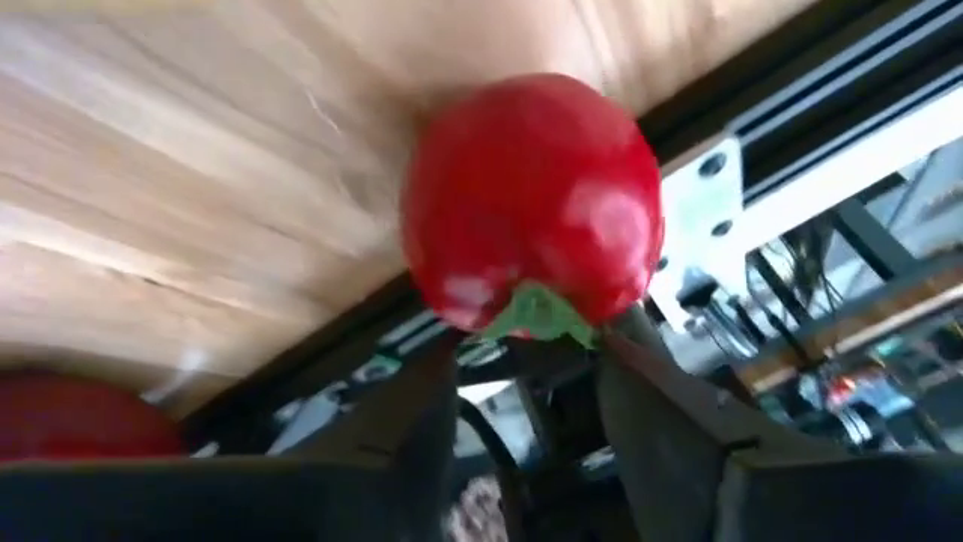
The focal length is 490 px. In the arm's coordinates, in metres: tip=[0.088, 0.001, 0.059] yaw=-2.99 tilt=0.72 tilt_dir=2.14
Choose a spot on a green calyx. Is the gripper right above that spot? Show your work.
Green calyx: at (539, 315)
Going straight down, the gripper lands at: (446, 142)
Offset right in the picture ≈ 0.000 m
Offset up in the picture ≈ 0.018 m (measured parallel to the ground, though from here the point appears below the landing spot)
Picture right, in the arm's axes = (cos(yaw), sin(yaw)) = (cos(-2.99), sin(-2.99)) = (-0.989, -0.151)
Picture up, in the arm's axes = (-sin(yaw), cos(yaw)) = (0.151, -0.989)
Move = offset right · picture right + offset up · picture up = 0.000 · (-0.989, -0.151) + 0.018 · (0.151, -0.989) = (0.003, -0.018) m
Goal = tip + move = (0.088, 0.001) + (0.003, -0.018) = (0.091, -0.017) m
Distance to move = √(0.003² + (-0.018)²) = 0.018 m
Lined up (within 0.02 m)? 0.018 < 0.02, so yes
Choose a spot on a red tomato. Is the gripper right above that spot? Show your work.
Red tomato: at (533, 208)
Going straight down, the gripper lands at: (446, 142)
Offset right in the picture ≈ 0.004 m
Offset up in the picture ≈ 0.029 m (measured parallel to the ground, though from here the point appears below the landing spot)
Picture right, in the arm's axes = (cos(yaw), sin(yaw)) = (cos(-2.99), sin(-2.99)) = (-0.989, -0.151)
Picture up, in the arm's axes = (-sin(yaw), cos(yaw)) = (0.151, -0.989)
Move = offset right · picture right + offset up · picture up = 0.004 · (-0.989, -0.151) + 0.029 · (0.151, -0.989) = (0.000, -0.029) m
Goal = tip + move = (0.088, 0.001) + (0.000, -0.029) = (0.088, -0.028) m
Distance to move = √(0.000² + (-0.029)²) = 0.029 m
Lined up (within 0.02 m)? 0.029 ≥ 0.02, so no
